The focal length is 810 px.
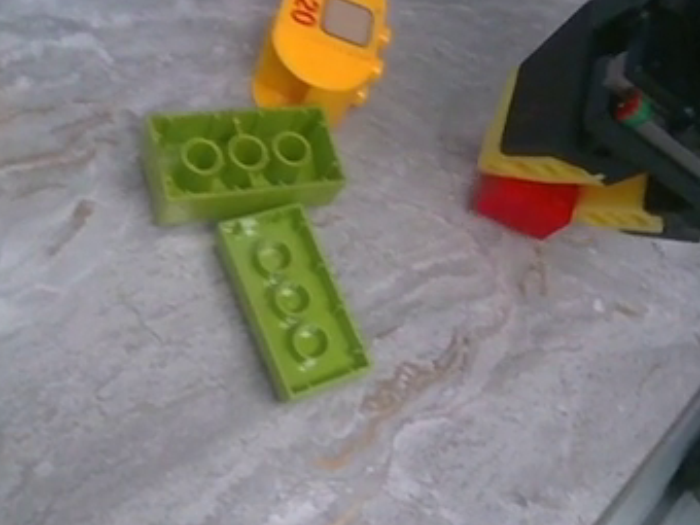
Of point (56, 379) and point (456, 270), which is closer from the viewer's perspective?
point (56, 379)

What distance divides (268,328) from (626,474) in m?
0.150

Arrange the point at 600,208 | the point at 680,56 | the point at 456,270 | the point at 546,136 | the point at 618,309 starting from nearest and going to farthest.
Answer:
the point at 680,56, the point at 546,136, the point at 600,208, the point at 456,270, the point at 618,309

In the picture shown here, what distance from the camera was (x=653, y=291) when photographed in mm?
347

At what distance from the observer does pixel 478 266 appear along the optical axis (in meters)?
0.318

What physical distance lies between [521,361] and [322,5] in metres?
0.152

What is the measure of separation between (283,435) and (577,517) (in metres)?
0.114

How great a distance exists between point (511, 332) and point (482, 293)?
0.73 inches

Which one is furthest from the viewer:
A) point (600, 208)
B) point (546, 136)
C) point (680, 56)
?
point (600, 208)

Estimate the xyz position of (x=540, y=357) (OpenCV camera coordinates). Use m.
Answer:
(0.074, 0.037, 0.312)

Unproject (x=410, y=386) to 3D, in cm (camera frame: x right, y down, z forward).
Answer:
(2.2, 4.4, 28.7)

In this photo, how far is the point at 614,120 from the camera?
23.0cm

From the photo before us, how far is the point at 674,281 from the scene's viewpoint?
13.91 inches

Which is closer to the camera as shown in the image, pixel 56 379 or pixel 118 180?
pixel 56 379

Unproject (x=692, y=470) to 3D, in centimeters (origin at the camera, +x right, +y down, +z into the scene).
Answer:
(13.3, 8.1, 31.0)

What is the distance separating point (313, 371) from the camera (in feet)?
0.873

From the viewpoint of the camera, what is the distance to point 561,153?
0.832 ft

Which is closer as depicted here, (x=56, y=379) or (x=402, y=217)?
(x=56, y=379)

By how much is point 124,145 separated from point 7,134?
3.8 centimetres

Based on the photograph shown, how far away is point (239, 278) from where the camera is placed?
26.7cm

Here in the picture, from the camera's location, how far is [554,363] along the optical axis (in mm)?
313

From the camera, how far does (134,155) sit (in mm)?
284
